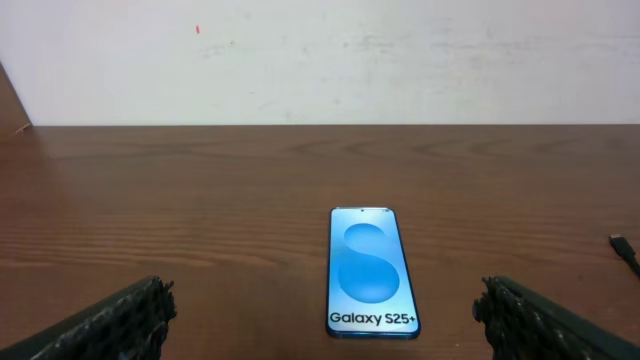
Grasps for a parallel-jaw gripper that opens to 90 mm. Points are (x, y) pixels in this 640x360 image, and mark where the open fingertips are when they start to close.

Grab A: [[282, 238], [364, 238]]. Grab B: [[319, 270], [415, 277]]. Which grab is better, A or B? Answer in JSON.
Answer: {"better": "B", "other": "finger_hits_object"}

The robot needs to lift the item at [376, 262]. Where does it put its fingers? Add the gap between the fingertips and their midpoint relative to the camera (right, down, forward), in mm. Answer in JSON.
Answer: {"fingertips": [[321, 260], [415, 278]], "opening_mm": 90, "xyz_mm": [43, 85, 311]}

